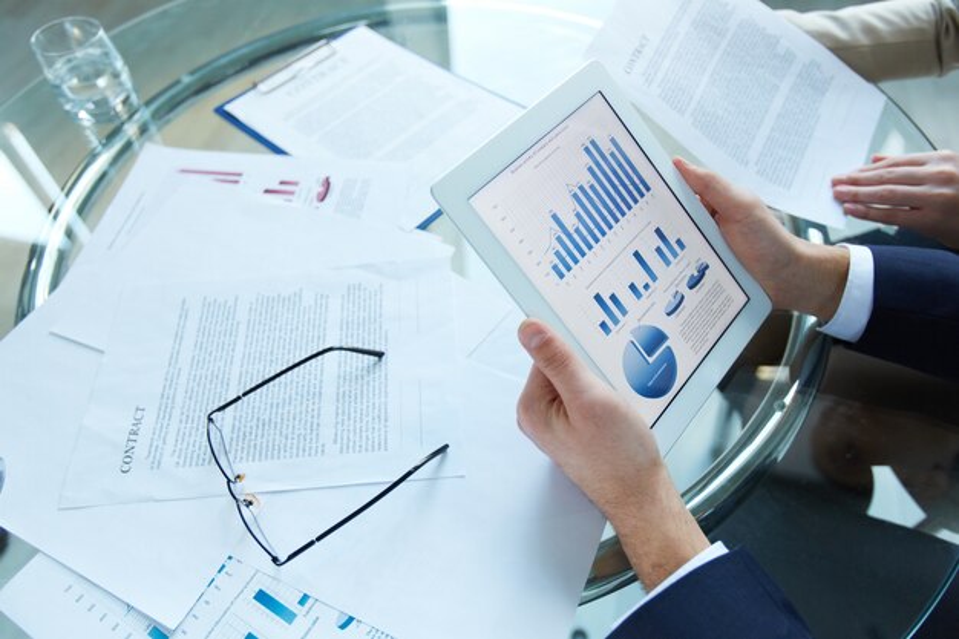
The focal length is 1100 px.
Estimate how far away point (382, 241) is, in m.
0.87
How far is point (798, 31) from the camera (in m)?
0.98
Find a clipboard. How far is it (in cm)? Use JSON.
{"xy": [350, 62], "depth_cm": 102.7}
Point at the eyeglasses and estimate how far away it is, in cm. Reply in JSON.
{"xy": [238, 478], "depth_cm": 73.4}
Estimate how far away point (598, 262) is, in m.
0.74
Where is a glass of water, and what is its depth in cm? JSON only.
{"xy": [85, 71], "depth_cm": 101.4}
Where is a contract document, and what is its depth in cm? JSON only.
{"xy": [282, 416], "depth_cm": 76.7}
